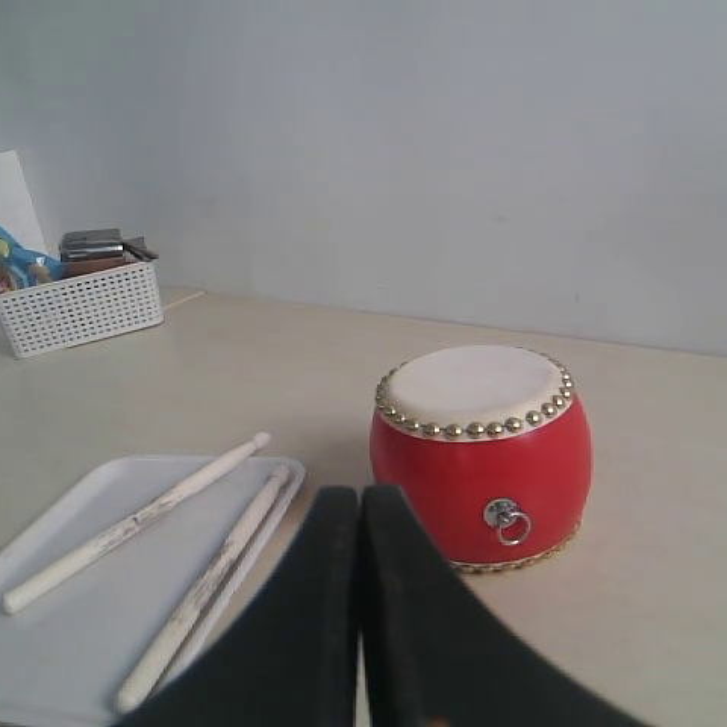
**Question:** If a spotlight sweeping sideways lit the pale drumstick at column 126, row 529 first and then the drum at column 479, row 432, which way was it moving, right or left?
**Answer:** right

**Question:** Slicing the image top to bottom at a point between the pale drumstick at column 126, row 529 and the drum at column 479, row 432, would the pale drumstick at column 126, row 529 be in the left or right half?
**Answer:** left

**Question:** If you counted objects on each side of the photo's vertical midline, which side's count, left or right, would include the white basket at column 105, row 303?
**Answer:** left

